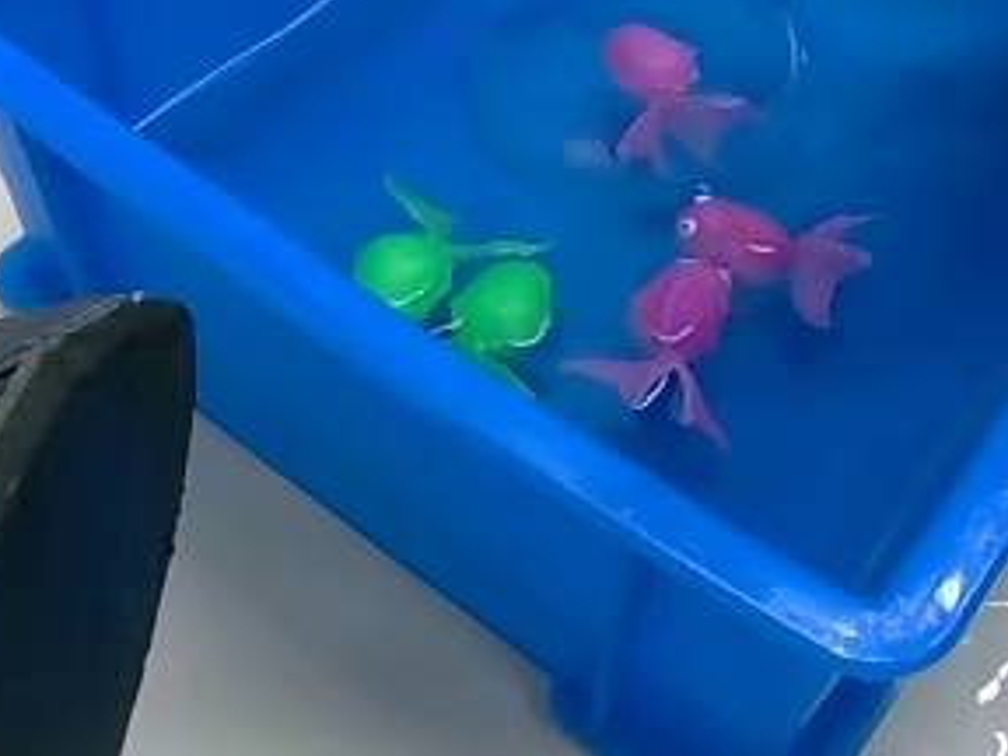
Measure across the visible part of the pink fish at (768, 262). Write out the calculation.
Physical size ~ 3.3 cm
Edges: (687, 252), (854, 274)
Size in pixels = sqrt((854 - 687)**2 + (274 - 252)**2) = 168 px
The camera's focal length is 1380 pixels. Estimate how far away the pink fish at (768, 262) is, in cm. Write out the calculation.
Distance from the camera = focal length * physical size / size in pixels = 1380 * 3.3 / 168 = 27.1 cm
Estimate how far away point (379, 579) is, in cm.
24.6
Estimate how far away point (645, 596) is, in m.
0.186
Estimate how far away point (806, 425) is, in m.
0.253
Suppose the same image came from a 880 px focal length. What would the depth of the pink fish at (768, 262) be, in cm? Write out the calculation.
Distance from the camera = focal length * physical size / size in pixels = 880 * 3.3 / 168 = 17.3 cm
